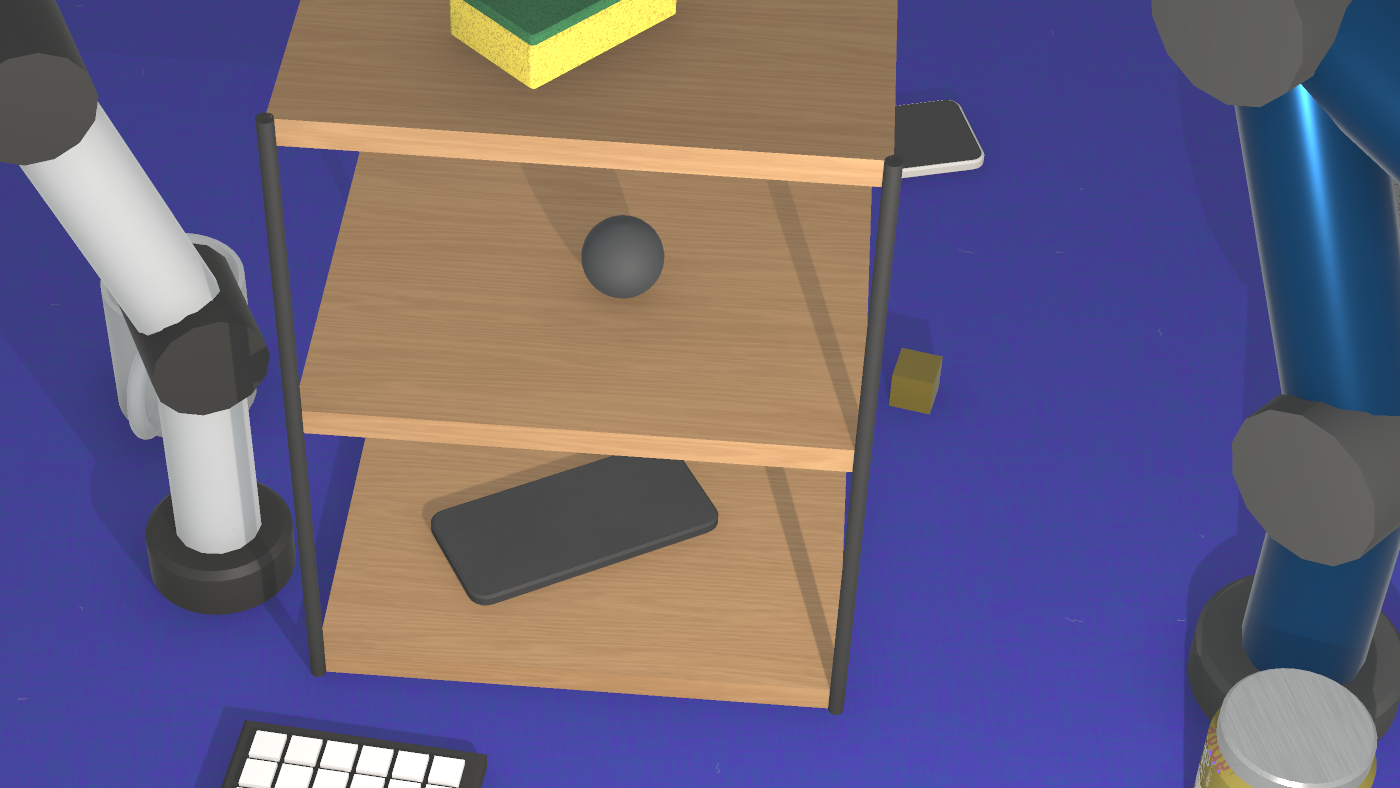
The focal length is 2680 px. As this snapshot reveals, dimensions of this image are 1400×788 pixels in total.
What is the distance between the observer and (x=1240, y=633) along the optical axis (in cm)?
145.3

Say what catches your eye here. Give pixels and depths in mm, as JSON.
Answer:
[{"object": "phone", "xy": [570, 524], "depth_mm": 1511}, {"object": "ball", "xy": [622, 256], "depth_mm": 1361}]

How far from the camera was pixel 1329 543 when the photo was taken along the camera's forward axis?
1325mm

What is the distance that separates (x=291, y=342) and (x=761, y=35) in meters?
0.268

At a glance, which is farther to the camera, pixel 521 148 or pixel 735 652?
pixel 735 652

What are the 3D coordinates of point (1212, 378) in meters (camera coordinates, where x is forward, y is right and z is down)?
(1.652, 0.316, -0.010)

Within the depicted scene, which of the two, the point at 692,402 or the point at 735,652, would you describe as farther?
the point at 735,652

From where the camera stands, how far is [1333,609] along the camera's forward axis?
4.530ft

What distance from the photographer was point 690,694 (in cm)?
145.0

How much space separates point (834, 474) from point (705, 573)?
0.110m

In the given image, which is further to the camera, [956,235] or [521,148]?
[956,235]

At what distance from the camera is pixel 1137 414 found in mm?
1627

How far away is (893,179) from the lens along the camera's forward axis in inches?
46.98

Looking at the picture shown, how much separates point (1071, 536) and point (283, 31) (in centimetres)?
69.2

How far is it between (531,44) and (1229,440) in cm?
59.9

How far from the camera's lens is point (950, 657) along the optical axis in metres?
1.480

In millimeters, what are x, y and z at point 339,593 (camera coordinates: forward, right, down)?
(1479, -199, 110)

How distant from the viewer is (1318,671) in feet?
4.641
